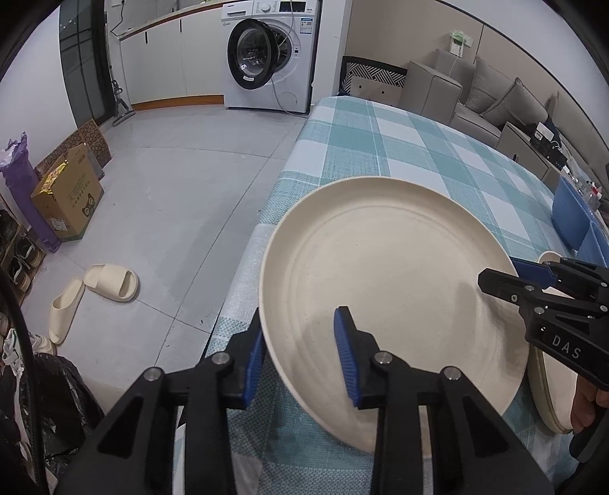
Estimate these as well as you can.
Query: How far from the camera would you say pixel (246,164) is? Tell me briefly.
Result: 39.3 inches or so.
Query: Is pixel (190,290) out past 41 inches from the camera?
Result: no
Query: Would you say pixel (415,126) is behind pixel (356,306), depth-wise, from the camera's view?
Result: yes
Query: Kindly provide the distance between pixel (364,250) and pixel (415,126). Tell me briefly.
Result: Looks like 13.7 inches.
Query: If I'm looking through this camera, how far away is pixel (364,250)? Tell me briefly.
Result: Around 6.3 inches.
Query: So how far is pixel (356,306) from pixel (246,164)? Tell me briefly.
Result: approx 39.7 inches
